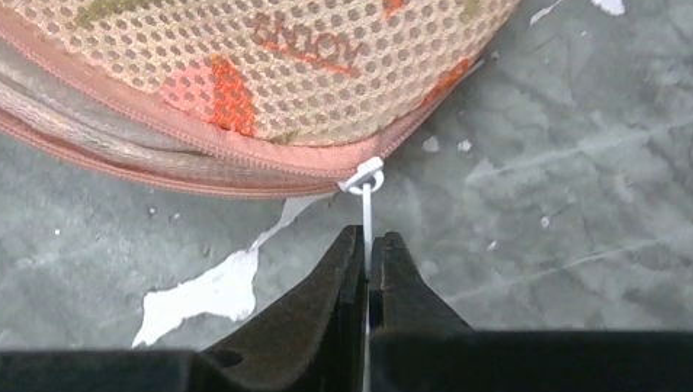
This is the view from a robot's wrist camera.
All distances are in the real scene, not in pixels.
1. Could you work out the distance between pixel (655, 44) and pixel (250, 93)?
approximately 10.5 cm
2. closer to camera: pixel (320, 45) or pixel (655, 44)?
pixel (320, 45)
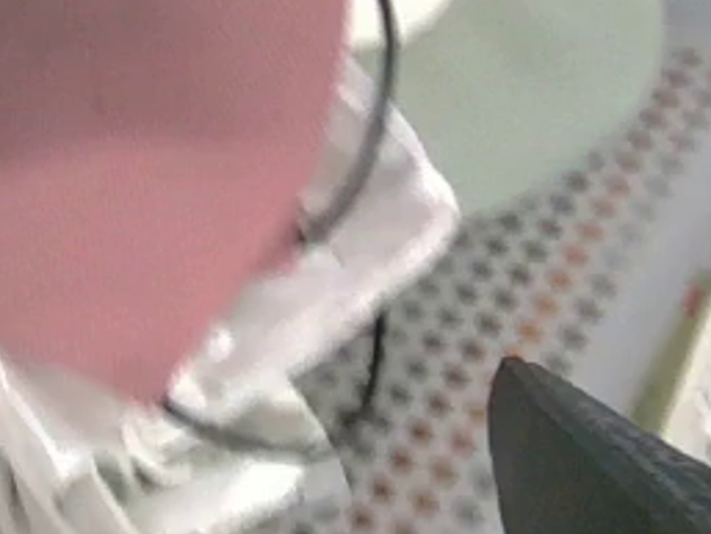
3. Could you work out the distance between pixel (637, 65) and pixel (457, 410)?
approximately 13.1 cm
